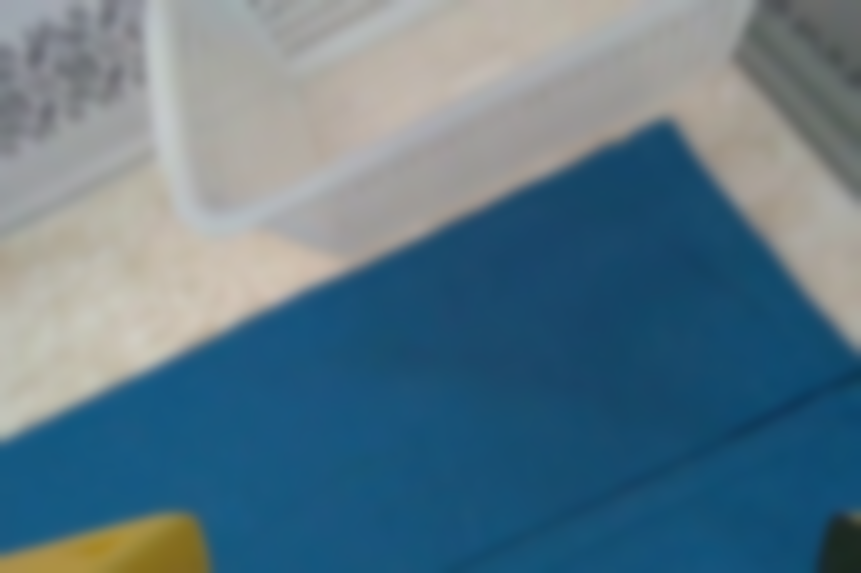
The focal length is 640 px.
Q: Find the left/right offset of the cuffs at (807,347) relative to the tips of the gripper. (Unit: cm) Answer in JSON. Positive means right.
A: {"right_cm": 14.1}
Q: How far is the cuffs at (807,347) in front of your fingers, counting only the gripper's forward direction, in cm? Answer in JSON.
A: {"answer_cm": 19.6}
